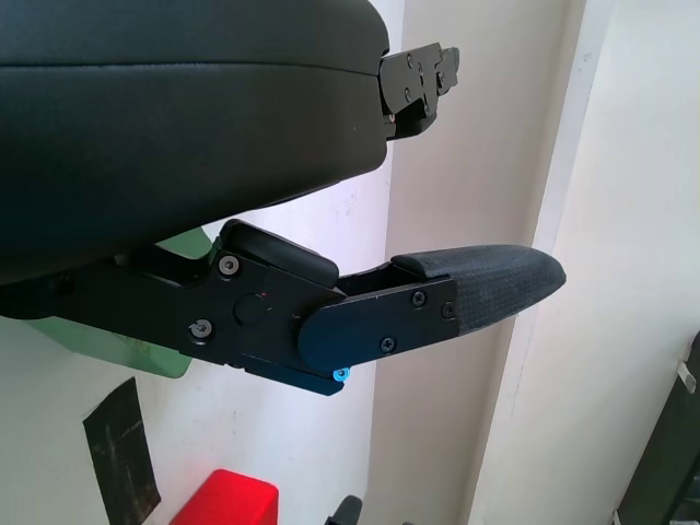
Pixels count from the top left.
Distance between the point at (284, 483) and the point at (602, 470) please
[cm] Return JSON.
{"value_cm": 89.8}

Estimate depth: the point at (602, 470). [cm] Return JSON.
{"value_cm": 97.6}

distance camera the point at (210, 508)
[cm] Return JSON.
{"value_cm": 25.5}

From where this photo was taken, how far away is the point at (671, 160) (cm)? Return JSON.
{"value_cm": 73.1}

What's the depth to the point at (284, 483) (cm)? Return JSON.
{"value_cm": 40.9}

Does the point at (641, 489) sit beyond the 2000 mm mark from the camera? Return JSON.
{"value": false}

